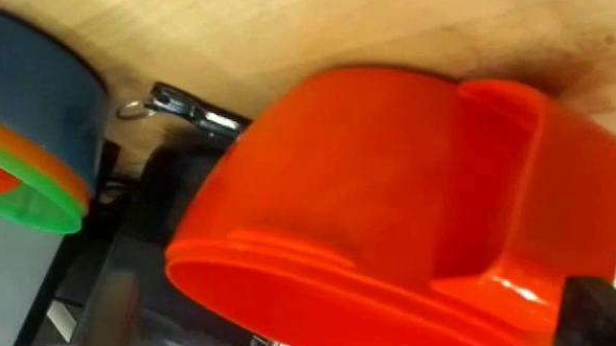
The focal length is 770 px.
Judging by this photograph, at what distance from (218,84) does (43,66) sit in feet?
0.24

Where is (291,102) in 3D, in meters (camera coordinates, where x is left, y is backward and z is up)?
(0.006, -0.260, 0.023)

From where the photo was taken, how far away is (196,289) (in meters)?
0.29

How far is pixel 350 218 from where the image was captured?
215mm

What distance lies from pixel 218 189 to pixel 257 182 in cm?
1.8

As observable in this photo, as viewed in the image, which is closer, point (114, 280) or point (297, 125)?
point (114, 280)

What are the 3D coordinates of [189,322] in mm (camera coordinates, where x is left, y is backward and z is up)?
(55, -349, -69)

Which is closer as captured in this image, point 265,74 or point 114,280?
point 114,280

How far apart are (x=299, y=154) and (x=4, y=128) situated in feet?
0.42

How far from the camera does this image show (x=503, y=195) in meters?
0.20

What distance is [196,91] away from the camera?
0.33 metres

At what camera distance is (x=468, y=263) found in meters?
0.19

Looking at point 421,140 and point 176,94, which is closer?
point 421,140

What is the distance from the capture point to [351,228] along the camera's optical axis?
213 mm

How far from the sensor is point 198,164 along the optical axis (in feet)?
1.18

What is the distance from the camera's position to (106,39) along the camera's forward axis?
0.31 metres

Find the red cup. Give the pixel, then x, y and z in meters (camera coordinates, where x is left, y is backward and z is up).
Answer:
(354, 175), at (-0.013, -0.224, -0.001)

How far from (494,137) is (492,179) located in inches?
0.61
